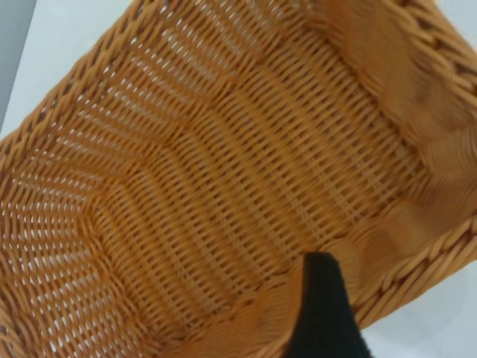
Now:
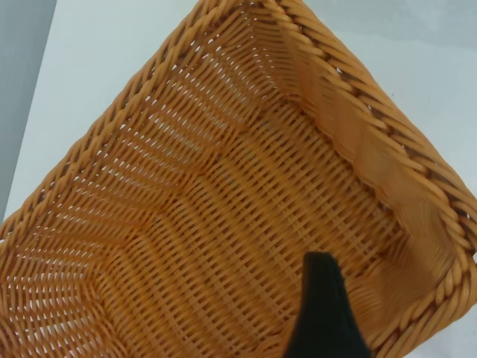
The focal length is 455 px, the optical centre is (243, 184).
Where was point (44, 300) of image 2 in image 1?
[39, 230]
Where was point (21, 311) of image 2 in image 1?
[16, 240]
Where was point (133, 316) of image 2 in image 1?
[132, 252]
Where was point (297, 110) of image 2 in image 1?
[320, 39]
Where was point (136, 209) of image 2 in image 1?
[141, 141]
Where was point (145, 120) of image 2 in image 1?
[158, 36]
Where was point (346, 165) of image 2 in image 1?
[370, 100]
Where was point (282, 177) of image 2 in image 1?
[299, 111]
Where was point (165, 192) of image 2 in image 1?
[171, 124]
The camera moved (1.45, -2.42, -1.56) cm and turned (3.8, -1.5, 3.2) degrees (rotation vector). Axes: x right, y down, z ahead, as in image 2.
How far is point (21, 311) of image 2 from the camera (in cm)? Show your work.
Match in image 1: (16, 240)
Lens distortion: small
Without the rotation = (16, 240) rotated by (-3.8, 1.5, -3.2) degrees = (33, 282)
Shift in y = 282 - 311 = -29 px
Pixels from centre = 282 - 184 = 98 px
Depth = (focal length * move down - pixels from centre * move ahead) / shift = (455 * (-2.42) - 98 * (-1.56)) / (-29) = (-1101.1 - (-152.88)) / (-29) = -948.22 / (-29) = 32.7 cm
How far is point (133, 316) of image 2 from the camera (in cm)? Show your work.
Match in image 1: (132, 252)
Lens distortion: small
Without the rotation = (132, 252) rotated by (-3.8, 1.5, -3.2) degrees = (148, 289)
Shift in y = 289 - 316 = -27 px
Pixels from centre = 289 - 184 = 105 px
Depth = (focal length * move down - pixels from centre * move ahead) / shift = (455 * (-2.42) - 105 * (-1.56)) / (-27) = (-1101.1 - (-163.8)) / (-27) = -937.3 / (-27) = 34.7 cm
